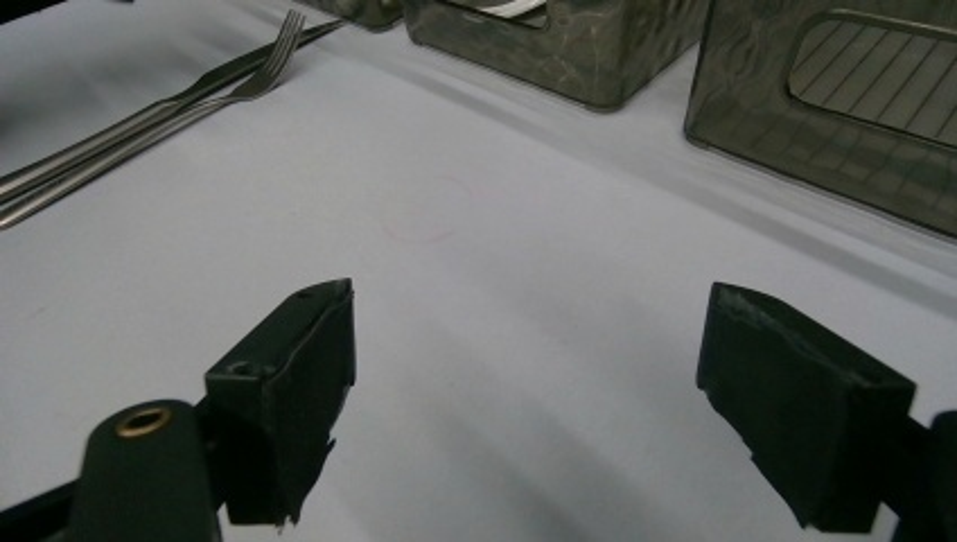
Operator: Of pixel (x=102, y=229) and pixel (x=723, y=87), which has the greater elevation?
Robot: Pixel (x=723, y=87) is higher.
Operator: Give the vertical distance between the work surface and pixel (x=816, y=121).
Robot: It's 1 inch up.
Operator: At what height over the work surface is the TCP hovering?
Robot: I'd estimate 2 inches.
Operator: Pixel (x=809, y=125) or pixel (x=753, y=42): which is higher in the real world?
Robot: Pixel (x=753, y=42) is higher.
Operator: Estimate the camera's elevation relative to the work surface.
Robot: It's 5 inches up.
